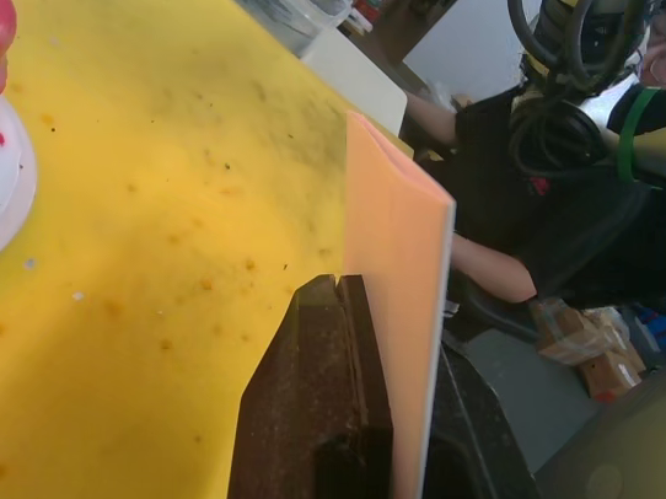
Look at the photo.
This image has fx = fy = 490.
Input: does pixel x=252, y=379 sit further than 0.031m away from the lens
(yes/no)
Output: Yes.
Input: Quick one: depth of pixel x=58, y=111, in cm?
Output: The depth is 18.8cm.
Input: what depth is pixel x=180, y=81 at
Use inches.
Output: 10.2in.
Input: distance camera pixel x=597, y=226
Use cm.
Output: That's 81.4cm.
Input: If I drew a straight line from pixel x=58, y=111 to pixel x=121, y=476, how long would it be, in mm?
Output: Roughly 142mm in a straight line.
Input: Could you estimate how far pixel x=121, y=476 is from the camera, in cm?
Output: Roughly 12.6cm from the viewpoint.
